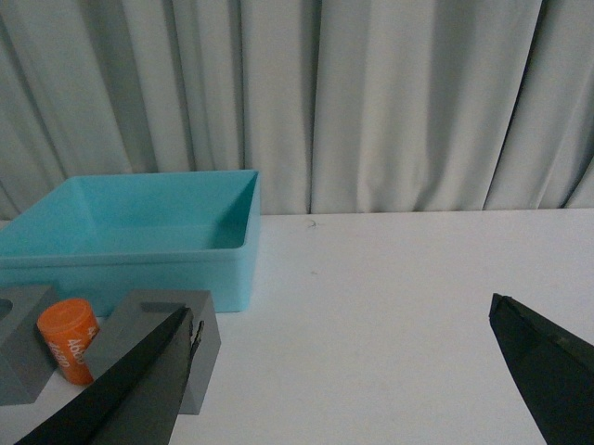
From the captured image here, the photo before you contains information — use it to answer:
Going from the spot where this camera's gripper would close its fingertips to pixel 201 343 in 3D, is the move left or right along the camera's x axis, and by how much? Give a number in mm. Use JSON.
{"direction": "left", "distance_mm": 102}

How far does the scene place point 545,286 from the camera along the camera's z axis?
1.673ft

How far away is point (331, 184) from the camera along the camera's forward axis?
65.9 cm

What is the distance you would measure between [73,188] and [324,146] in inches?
16.62

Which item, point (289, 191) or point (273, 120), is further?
point (289, 191)

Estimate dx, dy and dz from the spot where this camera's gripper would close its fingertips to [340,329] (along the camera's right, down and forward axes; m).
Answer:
(0.044, 0.103, 0.349)

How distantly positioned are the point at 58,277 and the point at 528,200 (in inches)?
30.20

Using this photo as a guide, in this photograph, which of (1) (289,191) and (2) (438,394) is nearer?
(2) (438,394)

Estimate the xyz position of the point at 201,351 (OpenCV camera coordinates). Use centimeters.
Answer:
(-9.4, 12.3, 36.3)

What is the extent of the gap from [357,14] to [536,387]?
0.526m

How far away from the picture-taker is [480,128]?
1.992 feet

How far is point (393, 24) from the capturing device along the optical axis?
20.67 inches

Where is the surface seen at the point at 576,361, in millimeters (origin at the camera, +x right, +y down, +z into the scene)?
(55, 27, 73)

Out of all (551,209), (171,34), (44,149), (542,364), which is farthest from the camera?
(551,209)

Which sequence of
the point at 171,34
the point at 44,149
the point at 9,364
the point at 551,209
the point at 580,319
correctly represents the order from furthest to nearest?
the point at 551,209
the point at 44,149
the point at 171,34
the point at 580,319
the point at 9,364

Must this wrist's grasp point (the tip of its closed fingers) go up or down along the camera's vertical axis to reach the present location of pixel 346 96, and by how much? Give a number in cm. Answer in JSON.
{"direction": "up", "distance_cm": 22.0}

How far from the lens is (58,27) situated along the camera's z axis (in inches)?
20.16

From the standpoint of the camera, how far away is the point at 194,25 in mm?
507

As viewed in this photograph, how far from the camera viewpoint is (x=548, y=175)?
2.130 ft

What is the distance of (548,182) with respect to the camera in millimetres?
669

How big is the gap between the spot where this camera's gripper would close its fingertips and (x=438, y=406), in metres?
0.329

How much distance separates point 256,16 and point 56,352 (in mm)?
470

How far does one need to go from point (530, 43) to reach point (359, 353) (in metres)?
0.496

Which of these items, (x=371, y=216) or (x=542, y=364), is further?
(x=371, y=216)

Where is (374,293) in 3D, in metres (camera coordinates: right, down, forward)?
(0.105, 0.091, 0.505)

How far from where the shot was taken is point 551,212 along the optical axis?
68.3 cm

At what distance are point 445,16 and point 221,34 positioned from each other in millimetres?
323
